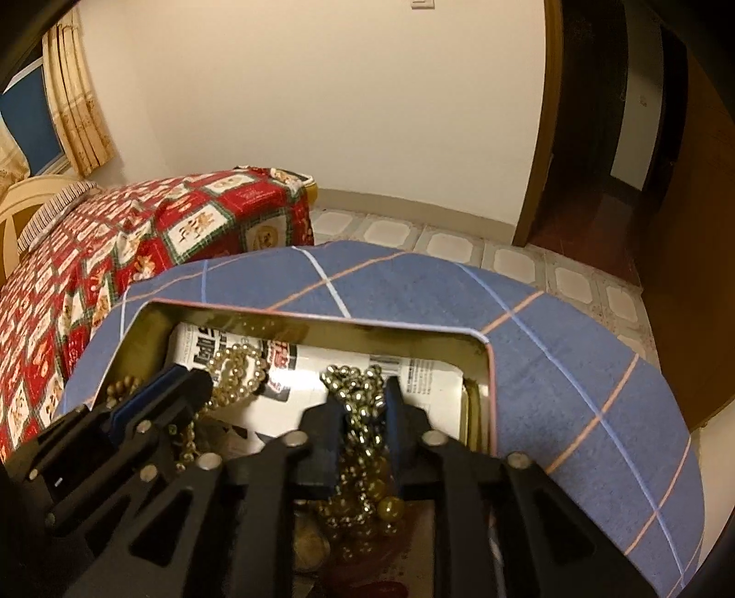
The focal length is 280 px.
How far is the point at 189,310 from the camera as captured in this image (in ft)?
0.462

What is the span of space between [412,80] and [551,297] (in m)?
1.048

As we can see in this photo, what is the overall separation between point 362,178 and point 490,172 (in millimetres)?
583

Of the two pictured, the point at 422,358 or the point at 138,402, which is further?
the point at 422,358

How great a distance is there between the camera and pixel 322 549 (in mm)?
81

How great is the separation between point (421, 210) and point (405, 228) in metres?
0.111

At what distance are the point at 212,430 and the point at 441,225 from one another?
1.290 metres

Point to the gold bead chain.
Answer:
(356, 387)

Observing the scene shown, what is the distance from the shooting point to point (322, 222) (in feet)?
4.437

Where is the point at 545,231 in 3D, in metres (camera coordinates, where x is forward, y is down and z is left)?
(1.188, -0.430, -0.974)

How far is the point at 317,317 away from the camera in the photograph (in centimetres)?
12.3

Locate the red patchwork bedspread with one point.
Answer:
(115,239)

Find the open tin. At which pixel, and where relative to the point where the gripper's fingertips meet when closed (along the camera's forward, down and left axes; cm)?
[478, 343], offset (-1.8, -2.4, -4.9)

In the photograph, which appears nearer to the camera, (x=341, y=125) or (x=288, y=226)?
(x=288, y=226)

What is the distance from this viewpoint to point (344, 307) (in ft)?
0.580

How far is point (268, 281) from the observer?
20.4 cm

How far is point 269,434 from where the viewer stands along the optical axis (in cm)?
13.3

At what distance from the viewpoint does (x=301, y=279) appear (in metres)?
0.199

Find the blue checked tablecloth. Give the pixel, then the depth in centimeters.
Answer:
(574, 368), 13.1 centimeters

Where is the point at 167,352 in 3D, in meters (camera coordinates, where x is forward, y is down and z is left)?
(0.163, 0.026, 0.133)

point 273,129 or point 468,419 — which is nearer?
point 468,419
